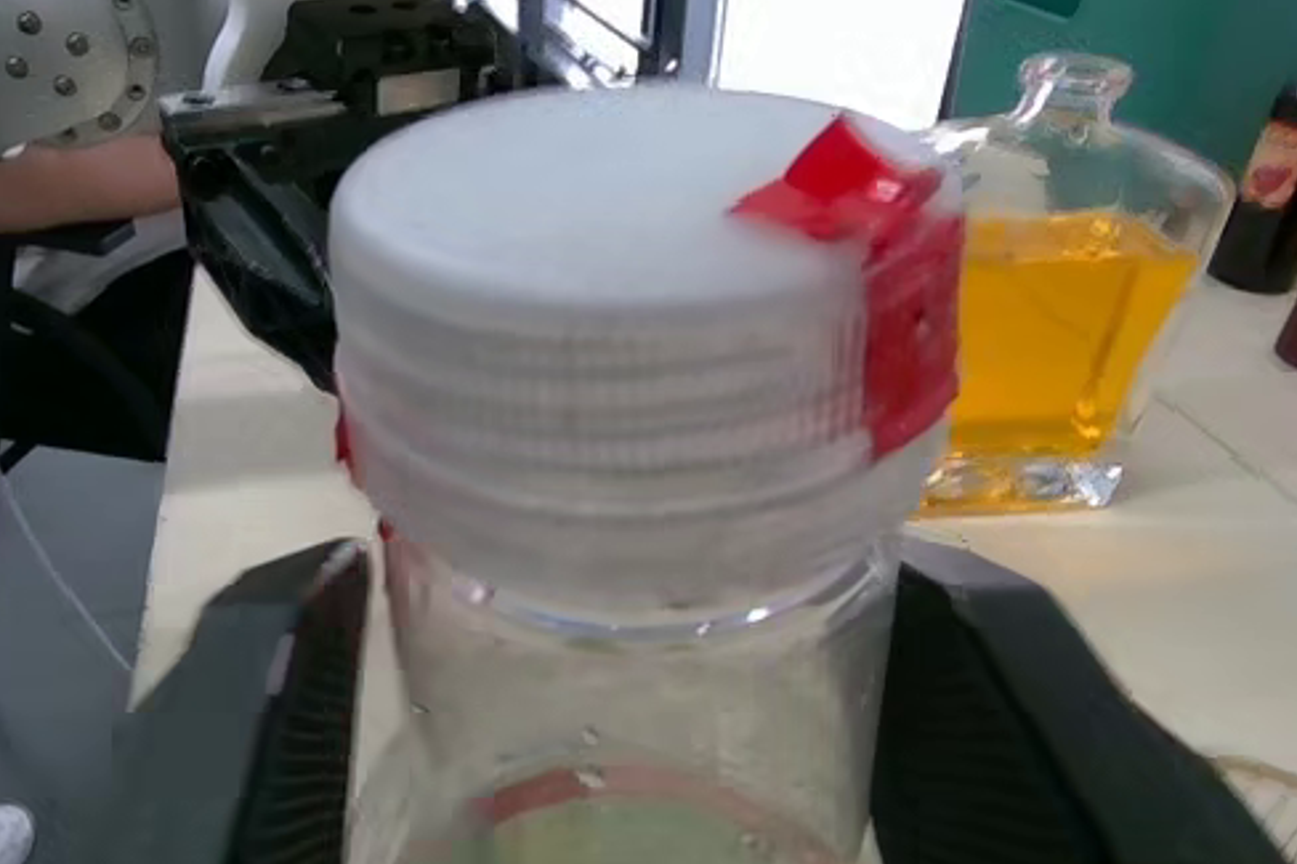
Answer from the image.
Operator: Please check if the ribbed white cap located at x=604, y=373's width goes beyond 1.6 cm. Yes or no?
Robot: Yes
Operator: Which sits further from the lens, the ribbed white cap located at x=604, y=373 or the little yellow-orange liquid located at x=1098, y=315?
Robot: The little yellow-orange liquid
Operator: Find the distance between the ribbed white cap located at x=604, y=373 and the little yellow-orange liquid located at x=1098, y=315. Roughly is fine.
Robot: Approx. 13 in
